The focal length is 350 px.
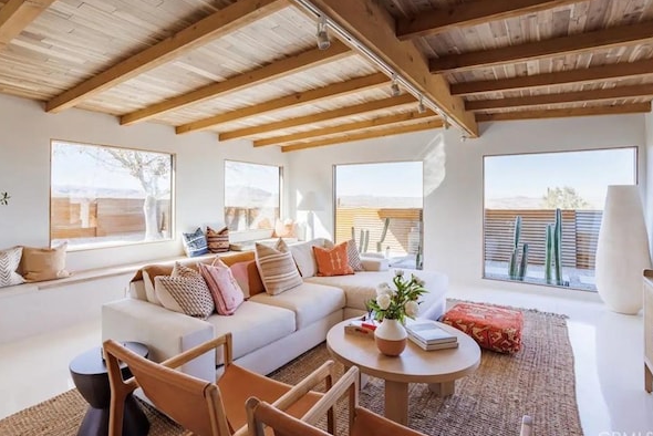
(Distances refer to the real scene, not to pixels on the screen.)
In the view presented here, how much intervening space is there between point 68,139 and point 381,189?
4.87 metres

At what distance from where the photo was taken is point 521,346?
3.31 metres

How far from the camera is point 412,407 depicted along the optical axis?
2.35 meters

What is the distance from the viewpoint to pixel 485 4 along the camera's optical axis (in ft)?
7.28

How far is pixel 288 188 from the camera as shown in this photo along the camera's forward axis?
7502 millimetres

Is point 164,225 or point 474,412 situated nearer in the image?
point 474,412

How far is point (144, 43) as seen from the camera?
2692mm

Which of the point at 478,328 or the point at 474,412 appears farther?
the point at 478,328

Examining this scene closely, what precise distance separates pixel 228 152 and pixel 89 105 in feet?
7.72

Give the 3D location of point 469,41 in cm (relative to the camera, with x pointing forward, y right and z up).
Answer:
(287, 117, 145)

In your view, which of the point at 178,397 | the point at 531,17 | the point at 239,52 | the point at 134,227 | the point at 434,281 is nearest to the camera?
the point at 178,397

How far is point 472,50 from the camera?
3035mm

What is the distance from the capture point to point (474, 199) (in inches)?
221

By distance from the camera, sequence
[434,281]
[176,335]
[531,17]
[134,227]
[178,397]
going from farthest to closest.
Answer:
1. [134,227]
2. [434,281]
3. [531,17]
4. [176,335]
5. [178,397]

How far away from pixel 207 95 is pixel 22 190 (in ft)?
7.63

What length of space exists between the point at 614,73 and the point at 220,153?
17.5 ft

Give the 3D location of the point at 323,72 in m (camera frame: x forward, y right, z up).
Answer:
(3.48, -0.03, 1.47)

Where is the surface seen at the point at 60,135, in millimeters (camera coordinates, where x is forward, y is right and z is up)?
(4075, -3212, 994)

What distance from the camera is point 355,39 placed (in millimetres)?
2241

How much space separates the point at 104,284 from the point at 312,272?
2493 millimetres

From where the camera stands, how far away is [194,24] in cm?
241

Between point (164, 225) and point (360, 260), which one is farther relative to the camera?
point (164, 225)

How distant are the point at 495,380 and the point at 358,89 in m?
2.89
